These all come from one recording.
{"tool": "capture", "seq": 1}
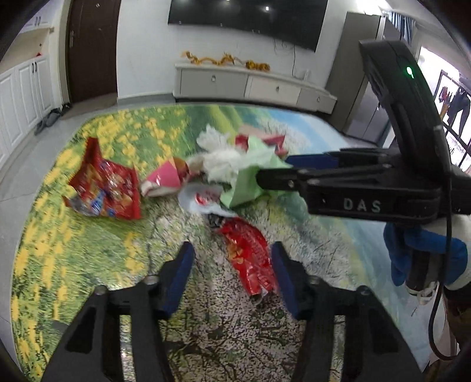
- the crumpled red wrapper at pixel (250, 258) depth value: 12.2 cm.
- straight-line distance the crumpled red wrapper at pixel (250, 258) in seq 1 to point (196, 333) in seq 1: 6.7 cm.
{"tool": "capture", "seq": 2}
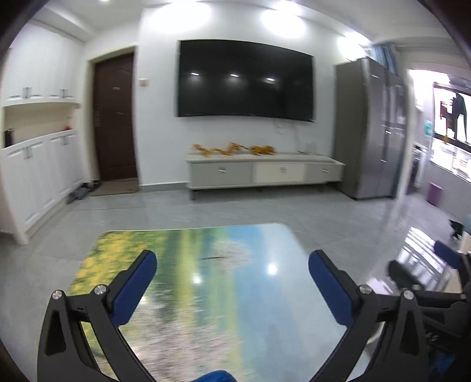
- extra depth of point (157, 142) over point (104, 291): 171.0 cm.
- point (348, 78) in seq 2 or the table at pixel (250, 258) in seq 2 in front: The table at pixel (250, 258) in seq 2.
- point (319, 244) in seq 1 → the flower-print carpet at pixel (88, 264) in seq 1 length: 21.1 cm.
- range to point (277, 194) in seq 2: 195.2 cm.
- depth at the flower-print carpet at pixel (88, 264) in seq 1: 10.7 cm.
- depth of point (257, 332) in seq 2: 23.7 cm.
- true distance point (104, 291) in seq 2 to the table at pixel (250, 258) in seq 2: 37.2 cm.
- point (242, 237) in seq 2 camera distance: 48.0 cm.
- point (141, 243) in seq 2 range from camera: 44.2 cm.
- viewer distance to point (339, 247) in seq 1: 15.9 cm.
